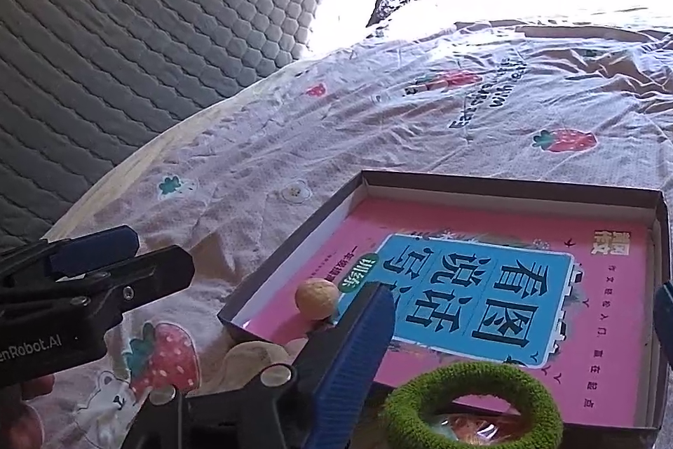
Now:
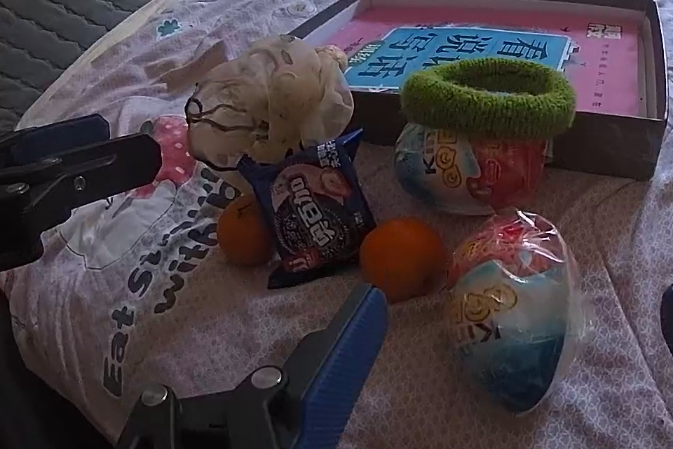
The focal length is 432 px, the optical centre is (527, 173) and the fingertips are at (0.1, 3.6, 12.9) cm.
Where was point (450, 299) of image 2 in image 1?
out of view
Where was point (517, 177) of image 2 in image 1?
out of view
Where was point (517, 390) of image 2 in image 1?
out of view
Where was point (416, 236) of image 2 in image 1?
out of view
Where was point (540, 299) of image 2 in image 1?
out of view
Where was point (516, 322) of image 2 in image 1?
out of view
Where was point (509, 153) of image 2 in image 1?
out of view
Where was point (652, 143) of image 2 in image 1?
[646, 443]
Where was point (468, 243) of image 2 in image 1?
out of view
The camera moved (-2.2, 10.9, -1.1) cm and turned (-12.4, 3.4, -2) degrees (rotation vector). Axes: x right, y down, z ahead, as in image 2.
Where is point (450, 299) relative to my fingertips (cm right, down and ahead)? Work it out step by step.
Match in image 1: out of view, so can't triangulate
Depth ~ 14.3 cm
Right of the camera ~ -2.7 cm
Down from the camera ~ 4.4 cm
From the fingertips = (right, down, depth) - fingertips = (-2.7, 4.4, 14.3) - (0.1, 3.6, 12.9) = (-2.8, 0.8, 1.4) cm
Would the fingertips close on that exact spot? maybe
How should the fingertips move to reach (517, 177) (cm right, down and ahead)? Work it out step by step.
Match in image 1: out of view, so can't triangulate
Depth ~ 19.2 cm
Right of the camera = (x - centre x) * depth / focal length = (517 - 527) * 19.2 / 432 = -0.4 cm
Down from the camera = (y - centre y) * depth / focal length = (177 - 173) * 19.2 / 432 = 0.2 cm
From the fingertips = (right, down, depth) - fingertips = (-0.4, 0.2, 19.2) - (0.1, 3.6, 12.9) = (-0.5, -3.4, 6.3) cm
Would the fingertips close on that exact spot? no
